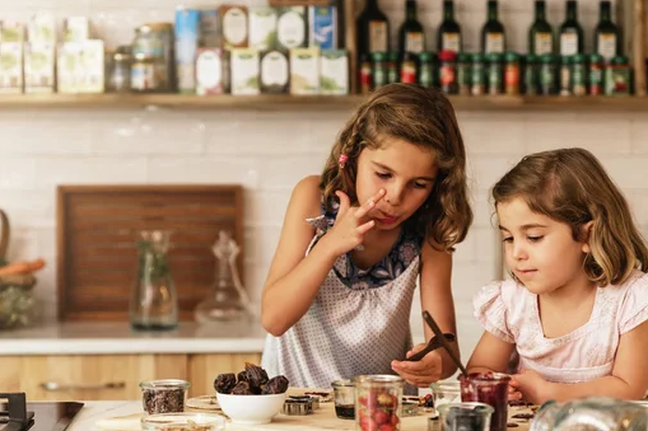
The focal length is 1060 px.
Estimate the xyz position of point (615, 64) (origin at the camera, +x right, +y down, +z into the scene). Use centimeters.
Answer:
(101, -52, 366)

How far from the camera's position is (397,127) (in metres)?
2.22

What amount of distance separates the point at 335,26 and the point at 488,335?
5.51 feet

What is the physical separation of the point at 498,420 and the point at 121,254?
2.43 metres

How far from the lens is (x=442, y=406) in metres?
1.51

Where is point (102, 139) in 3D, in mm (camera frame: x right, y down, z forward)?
(-787, -271, 3787)

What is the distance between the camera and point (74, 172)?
12.4 ft

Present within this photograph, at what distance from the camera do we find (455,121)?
7.57 feet

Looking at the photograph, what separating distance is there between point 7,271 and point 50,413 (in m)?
1.70

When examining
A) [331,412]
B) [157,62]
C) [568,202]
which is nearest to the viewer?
[331,412]

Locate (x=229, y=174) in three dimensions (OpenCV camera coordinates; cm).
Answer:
(-34, -15, 381)

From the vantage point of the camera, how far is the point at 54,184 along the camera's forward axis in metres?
3.79

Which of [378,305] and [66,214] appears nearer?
[378,305]

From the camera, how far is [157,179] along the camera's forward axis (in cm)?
381

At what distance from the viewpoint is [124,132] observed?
3790 mm

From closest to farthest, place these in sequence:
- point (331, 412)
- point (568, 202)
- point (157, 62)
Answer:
point (331, 412) < point (568, 202) < point (157, 62)

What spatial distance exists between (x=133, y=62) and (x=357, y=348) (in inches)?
63.0

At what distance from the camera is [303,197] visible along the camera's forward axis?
2455 mm

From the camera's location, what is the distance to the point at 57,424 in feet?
5.87

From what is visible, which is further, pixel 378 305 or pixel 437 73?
pixel 437 73

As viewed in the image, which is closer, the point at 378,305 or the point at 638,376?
the point at 638,376

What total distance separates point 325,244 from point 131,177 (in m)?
1.75

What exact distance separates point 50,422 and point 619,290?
1116mm
